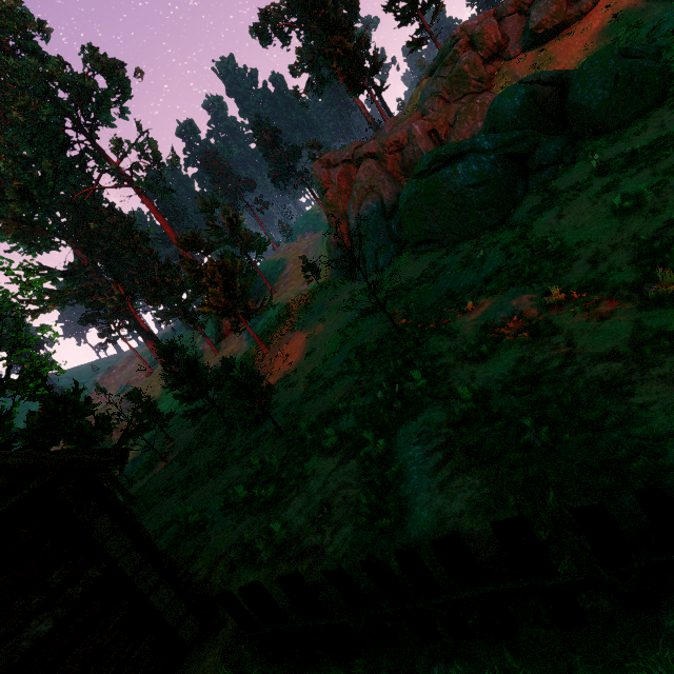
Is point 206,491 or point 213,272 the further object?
point 213,272

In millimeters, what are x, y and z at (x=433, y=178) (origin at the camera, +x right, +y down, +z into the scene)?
(5446, -8958, 19047)

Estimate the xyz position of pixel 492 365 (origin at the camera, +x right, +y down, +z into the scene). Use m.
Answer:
(3.72, 0.69, 8.08)

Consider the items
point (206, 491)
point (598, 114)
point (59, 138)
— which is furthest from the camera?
point (59, 138)

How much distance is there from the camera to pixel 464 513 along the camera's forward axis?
4781 millimetres

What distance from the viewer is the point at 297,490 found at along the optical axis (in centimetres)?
822

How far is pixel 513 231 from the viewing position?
46.9 feet

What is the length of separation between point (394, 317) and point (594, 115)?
46.7ft

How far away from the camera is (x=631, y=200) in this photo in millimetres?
9648

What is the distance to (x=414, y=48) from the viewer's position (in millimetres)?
34844

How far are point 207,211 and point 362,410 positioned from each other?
45.8 meters

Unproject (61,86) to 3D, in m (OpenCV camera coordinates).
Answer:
(-35.80, -32.52, 43.81)

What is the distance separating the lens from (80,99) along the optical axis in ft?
146

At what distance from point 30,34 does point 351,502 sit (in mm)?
73088

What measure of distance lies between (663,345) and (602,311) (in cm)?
227

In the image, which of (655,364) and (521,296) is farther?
(521,296)

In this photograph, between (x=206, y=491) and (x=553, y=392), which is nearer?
(x=553, y=392)

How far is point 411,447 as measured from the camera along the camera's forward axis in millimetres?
7055

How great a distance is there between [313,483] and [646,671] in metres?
6.37

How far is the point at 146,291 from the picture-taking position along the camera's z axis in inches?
1925

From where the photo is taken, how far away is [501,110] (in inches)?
768

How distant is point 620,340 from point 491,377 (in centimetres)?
240

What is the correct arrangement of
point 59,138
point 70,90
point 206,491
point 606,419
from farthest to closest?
point 59,138 > point 70,90 > point 206,491 > point 606,419
